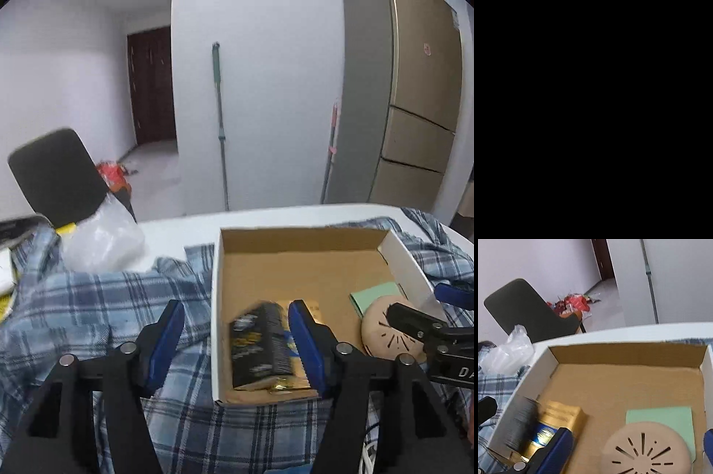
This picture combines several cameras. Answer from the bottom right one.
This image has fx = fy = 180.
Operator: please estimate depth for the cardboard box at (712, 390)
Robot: approx. 5.4 inches
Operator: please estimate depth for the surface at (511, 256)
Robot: approx. 68.2 inches
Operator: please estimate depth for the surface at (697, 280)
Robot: approx. 38.3 inches
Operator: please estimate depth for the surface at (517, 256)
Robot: approx. 71.2 inches
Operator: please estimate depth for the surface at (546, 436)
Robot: approx. 7.0 inches
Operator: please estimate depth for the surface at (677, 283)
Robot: approx. 41.2 inches
